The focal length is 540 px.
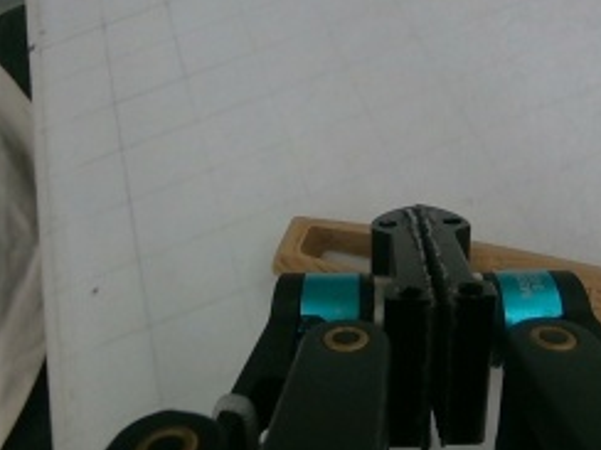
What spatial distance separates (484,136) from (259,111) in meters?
0.066

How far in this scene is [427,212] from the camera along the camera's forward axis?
99mm

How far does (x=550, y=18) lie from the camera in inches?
6.07

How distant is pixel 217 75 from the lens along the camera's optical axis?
0.570 ft

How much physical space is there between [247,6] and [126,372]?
4.93 inches

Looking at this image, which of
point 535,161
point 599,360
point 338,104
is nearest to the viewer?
point 599,360

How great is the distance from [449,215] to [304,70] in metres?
0.087

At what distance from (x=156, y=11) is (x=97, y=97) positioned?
0.040 meters

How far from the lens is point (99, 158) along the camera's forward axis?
168 mm

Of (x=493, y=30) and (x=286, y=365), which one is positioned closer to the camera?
(x=286, y=365)

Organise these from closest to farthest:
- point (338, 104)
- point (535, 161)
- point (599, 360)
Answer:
point (599, 360), point (535, 161), point (338, 104)

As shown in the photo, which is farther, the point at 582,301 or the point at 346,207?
the point at 346,207

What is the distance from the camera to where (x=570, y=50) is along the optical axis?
0.481ft

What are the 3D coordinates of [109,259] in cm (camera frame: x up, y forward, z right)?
(-0.9, 14.9, -5.0)

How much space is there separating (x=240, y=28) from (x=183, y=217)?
0.072 metres

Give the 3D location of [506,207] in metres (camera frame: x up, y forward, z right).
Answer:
(0.004, 0.128, 0.051)

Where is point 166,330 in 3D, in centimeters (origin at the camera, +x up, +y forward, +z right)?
(-2.6, 13.4, -3.2)

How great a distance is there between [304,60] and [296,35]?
0.46 inches

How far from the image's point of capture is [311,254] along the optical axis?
0.392 feet

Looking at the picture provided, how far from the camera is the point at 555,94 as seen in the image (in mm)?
141

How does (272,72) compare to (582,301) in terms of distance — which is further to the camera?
(272,72)

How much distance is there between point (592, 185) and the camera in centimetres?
12.5

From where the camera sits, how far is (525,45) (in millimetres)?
151
